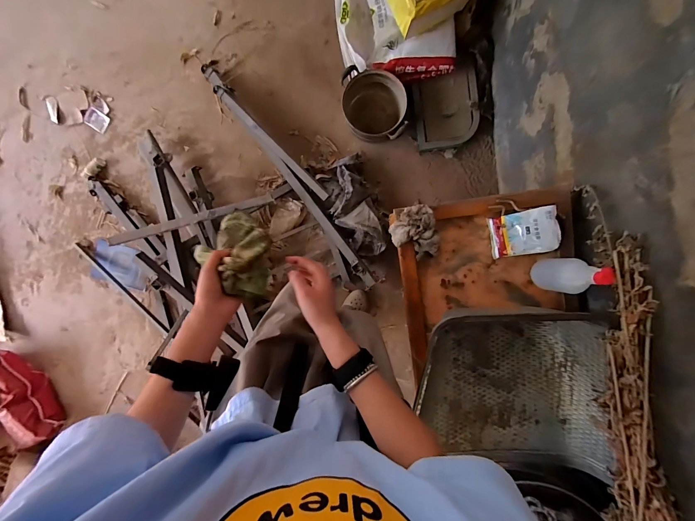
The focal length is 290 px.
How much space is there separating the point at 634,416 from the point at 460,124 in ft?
3.638

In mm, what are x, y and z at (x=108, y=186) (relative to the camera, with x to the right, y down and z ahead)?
(-1079, -337, 1329)

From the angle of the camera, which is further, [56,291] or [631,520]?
[56,291]

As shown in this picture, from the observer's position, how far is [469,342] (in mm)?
850

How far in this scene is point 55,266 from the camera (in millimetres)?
1387

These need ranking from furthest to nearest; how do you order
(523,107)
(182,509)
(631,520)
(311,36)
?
(311,36), (523,107), (631,520), (182,509)

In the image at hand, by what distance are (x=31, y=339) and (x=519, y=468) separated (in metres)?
2.088

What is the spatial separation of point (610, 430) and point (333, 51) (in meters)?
1.593

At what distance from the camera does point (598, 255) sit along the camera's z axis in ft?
2.354

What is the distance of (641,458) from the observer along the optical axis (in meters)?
0.610

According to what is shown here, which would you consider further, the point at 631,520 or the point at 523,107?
the point at 523,107

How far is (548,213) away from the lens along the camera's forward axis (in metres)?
0.760

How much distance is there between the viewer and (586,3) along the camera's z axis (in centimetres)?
74.6

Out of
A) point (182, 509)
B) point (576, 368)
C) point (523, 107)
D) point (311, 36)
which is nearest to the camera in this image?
point (182, 509)

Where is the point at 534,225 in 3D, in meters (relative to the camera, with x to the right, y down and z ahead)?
(0.492, -0.093, 0.772)

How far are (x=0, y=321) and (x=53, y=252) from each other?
1.302ft

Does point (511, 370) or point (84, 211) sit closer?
point (511, 370)

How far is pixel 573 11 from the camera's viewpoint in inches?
30.95

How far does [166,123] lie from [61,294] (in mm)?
935

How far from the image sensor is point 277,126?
1.319 m

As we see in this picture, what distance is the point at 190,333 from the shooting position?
15.54 inches

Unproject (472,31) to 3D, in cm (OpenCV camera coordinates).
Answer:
(49.3, -90.5, 116.0)

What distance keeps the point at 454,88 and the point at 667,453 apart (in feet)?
4.330
